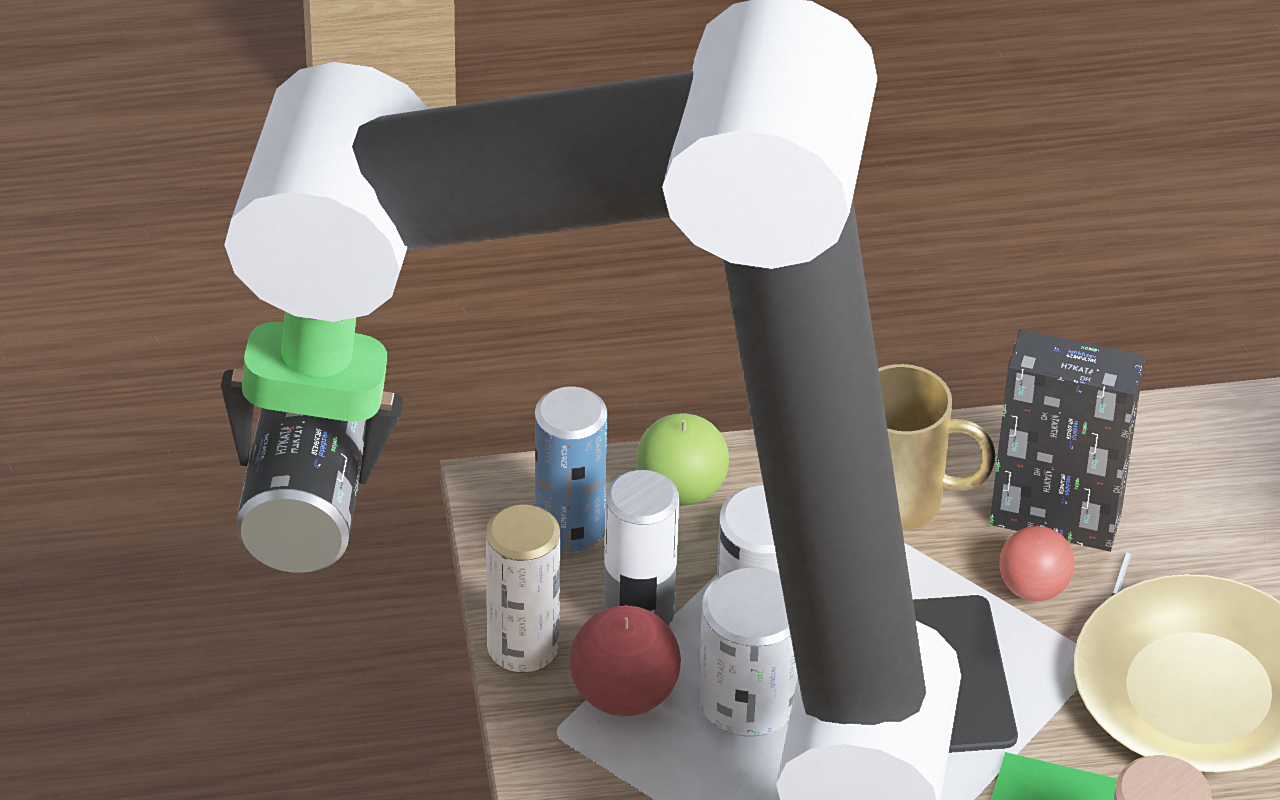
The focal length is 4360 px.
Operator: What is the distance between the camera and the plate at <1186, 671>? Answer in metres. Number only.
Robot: 3.21
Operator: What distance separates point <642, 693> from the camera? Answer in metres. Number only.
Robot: 3.14
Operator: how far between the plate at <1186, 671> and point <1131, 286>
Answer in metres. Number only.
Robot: 1.19
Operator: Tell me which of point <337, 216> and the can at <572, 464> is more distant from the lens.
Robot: can at <572, 464>
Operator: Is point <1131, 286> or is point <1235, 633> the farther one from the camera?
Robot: point <1131, 286>
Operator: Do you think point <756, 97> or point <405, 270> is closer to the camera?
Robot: point <756, 97>
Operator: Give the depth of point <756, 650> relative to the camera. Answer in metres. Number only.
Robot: 3.09
